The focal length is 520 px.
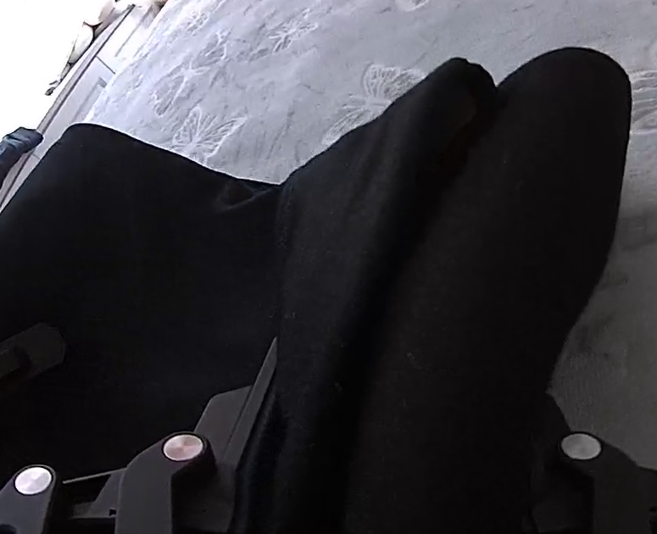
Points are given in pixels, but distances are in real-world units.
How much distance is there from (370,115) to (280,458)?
0.260m

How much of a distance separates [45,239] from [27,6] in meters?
2.503

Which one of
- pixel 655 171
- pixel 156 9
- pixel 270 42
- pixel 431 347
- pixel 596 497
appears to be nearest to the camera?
pixel 596 497

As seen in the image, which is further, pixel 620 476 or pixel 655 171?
pixel 655 171

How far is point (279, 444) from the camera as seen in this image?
3.55 inches

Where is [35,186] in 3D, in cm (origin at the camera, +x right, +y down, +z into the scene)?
(-15.4, -3.8, 24.0)

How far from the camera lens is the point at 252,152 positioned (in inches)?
14.79

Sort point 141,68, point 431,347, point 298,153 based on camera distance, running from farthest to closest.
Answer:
point 141,68
point 298,153
point 431,347

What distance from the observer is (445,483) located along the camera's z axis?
0.076 m

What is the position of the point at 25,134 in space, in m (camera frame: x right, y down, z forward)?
(-0.999, -0.399, 1.460)

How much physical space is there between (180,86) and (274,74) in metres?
0.191

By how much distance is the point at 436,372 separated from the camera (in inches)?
3.35

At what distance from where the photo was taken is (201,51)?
0.603m

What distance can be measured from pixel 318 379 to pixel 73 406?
15.0 centimetres

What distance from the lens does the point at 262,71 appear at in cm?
44.5

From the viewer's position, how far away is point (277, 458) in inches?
3.42

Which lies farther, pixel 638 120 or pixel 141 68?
pixel 141 68

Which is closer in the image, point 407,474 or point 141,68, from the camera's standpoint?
point 407,474

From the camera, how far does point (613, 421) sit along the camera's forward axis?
14.6 cm

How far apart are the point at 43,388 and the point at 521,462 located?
0.649 feet

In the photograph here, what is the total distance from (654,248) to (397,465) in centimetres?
14.1

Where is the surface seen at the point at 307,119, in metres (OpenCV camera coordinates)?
(-0.016, -0.102, 0.354)

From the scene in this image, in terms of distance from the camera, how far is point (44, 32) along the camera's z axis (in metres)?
2.052
